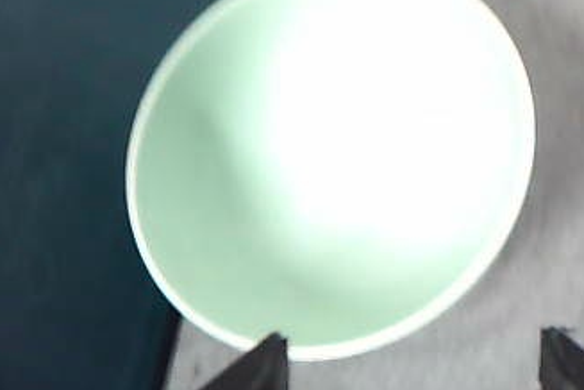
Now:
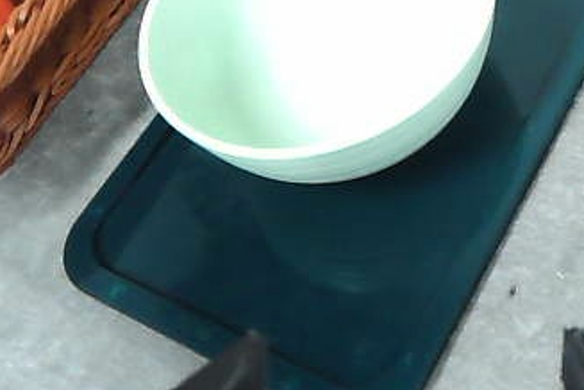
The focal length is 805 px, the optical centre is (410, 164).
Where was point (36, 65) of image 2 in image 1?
out of view
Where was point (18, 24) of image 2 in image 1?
out of view
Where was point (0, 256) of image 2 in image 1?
out of view
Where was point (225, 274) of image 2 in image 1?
out of view
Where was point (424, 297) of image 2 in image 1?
out of view
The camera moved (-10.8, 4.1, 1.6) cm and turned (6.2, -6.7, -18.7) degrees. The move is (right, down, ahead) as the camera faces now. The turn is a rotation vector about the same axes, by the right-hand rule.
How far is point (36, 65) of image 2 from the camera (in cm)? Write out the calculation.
In image 1: out of view, so can't triangulate
Estimated depth ≈ 34.2 cm
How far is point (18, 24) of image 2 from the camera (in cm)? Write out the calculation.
In image 1: out of view, so can't triangulate
Estimated depth ≈ 31.8 cm
